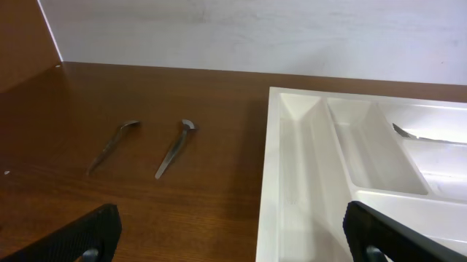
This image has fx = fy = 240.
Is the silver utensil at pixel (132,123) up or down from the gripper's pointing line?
down
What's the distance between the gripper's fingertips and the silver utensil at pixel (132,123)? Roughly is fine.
roughly 0.37 metres
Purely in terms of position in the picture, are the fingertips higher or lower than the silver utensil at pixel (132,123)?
lower
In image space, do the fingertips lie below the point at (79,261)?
no
